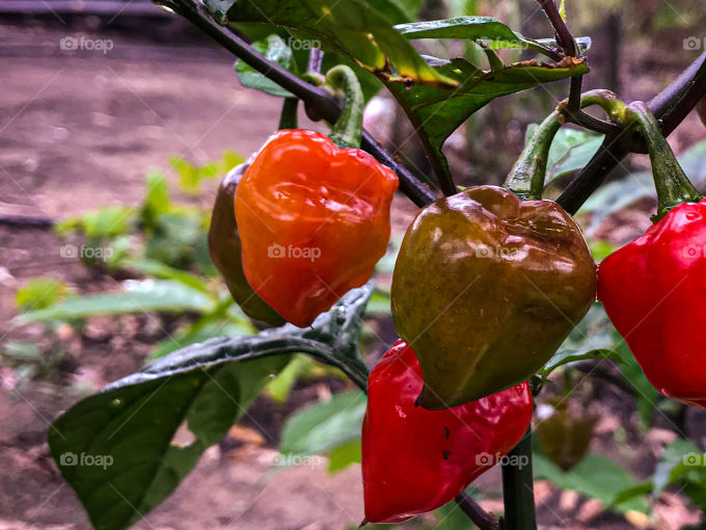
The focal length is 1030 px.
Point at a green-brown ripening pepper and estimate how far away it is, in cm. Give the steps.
Position in the image: (487, 291)
Opposite edges: (421, 403), (545, 202)
Size in pixels = √((545 - 421)² + (403 - 202)²) = 236 px
Real size ≈ 4.0 cm
Depth = focal length × real size / size in pixels = 1030 × 4.0 / 236 = 17.5 cm
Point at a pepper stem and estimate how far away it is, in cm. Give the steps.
Position in the image: (544, 138)
Opposite edges: (507, 189), (611, 90)
Size in pixels = √((611 - 507)² + (189 - 90)²) = 144 px
Real size ≈ 2.6 cm
Depth = focal length × real size / size in pixels = 1030 × 2.6 / 144 = 18.6 cm
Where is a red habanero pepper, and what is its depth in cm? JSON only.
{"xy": [696, 289], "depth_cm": 18.5}
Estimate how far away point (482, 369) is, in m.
0.174
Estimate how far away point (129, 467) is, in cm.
26.6
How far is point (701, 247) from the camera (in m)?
0.185
